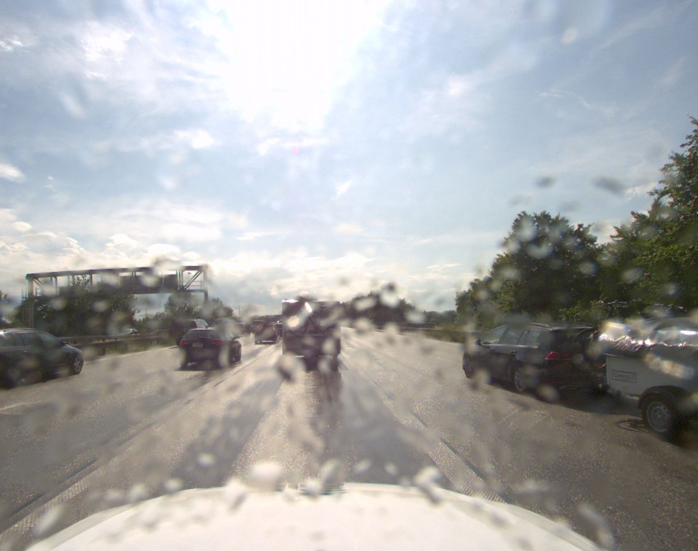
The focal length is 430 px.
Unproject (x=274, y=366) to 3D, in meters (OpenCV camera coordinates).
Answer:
(-2.68, 3.18, 14.89)

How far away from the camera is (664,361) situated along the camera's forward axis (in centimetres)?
588

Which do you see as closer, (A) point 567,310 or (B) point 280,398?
(B) point 280,398

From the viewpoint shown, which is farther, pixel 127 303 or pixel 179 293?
pixel 127 303

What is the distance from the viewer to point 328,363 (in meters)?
15.5

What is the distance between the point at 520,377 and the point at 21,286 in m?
53.2

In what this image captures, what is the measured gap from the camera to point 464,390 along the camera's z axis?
9207 millimetres

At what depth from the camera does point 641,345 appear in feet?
19.5

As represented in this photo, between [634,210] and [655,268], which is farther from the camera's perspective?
[634,210]

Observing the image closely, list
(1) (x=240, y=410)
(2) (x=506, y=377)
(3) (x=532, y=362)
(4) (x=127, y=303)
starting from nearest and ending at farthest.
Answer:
(1) (x=240, y=410) < (3) (x=532, y=362) < (2) (x=506, y=377) < (4) (x=127, y=303)

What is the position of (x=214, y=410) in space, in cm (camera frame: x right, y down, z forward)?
(-235, 231, 711)

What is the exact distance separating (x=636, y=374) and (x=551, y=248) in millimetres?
25742

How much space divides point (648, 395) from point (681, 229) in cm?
1762

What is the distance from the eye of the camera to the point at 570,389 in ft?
25.2

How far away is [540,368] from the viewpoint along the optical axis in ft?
27.1

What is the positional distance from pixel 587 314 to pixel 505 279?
36.1 feet

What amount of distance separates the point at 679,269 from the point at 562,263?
10854 mm

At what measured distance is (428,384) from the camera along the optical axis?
10272 millimetres

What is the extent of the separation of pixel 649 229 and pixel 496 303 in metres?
11.9

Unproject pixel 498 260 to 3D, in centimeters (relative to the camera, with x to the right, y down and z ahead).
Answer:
(1187, -106, 3715)

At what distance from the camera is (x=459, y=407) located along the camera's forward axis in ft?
24.5

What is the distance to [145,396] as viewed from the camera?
8472 mm

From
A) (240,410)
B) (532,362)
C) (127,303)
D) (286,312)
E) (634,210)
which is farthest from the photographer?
(127,303)
